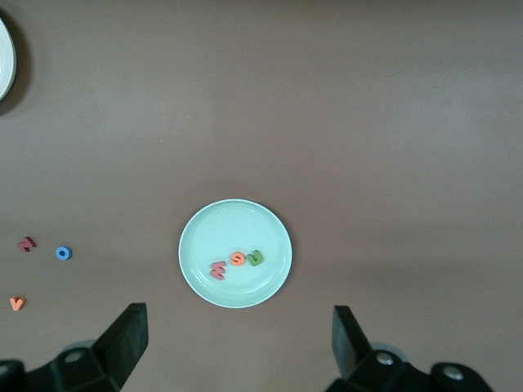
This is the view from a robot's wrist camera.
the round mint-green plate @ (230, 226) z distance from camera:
56.7 cm
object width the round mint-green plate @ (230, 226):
19.7 cm
